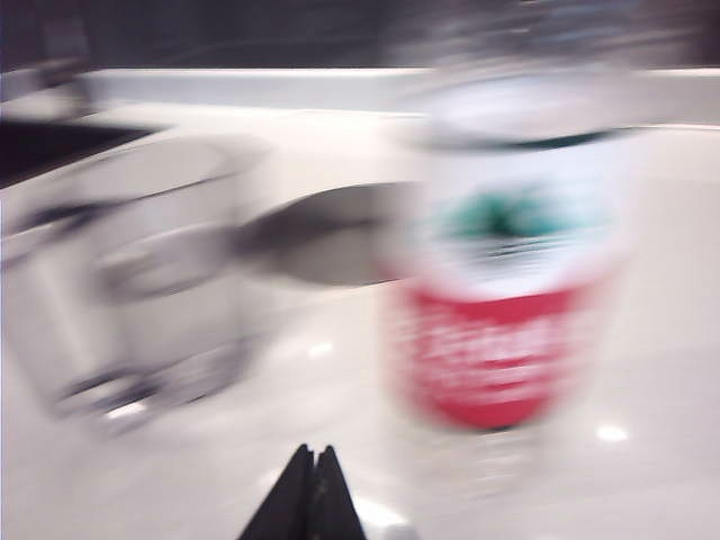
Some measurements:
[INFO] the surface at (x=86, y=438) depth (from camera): 224 millimetres
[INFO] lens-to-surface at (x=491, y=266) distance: 134 millimetres
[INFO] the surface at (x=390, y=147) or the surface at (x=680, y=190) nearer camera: The surface at (x=680, y=190)
